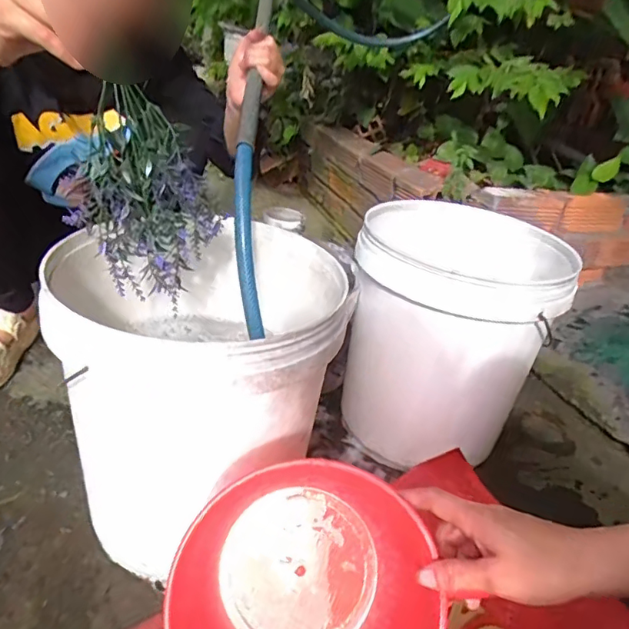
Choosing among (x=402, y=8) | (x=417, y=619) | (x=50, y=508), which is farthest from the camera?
(x=402, y=8)

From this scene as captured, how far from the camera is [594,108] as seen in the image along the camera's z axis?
1.357 metres

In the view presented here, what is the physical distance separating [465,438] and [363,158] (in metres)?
0.809

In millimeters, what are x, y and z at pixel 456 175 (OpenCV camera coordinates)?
(304, -297, 1105)

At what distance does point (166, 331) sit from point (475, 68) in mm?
839

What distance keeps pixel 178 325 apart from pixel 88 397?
0.636ft

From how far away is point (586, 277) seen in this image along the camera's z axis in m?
1.329

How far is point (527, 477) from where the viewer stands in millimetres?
834

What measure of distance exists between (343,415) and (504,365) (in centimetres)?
28.6

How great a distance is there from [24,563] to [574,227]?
1.250 metres

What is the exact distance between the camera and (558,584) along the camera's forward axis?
31.9 cm

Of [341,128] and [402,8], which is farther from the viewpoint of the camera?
[341,128]

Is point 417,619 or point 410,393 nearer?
point 417,619

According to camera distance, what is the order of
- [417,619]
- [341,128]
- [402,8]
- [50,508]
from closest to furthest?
[417,619] → [50,508] → [402,8] → [341,128]

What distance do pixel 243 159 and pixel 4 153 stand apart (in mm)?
412

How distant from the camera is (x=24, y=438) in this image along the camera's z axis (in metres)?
0.753

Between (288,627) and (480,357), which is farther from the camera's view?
(480,357)

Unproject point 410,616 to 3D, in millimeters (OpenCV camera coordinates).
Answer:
(74, 233, 399)

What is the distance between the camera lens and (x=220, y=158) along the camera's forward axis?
86.4 centimetres

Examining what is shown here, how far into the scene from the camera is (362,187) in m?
1.372

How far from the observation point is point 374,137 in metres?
1.534

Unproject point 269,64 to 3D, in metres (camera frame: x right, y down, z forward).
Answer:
(-0.056, -0.311, 0.643)

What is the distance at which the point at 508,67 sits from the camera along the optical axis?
1.015 m
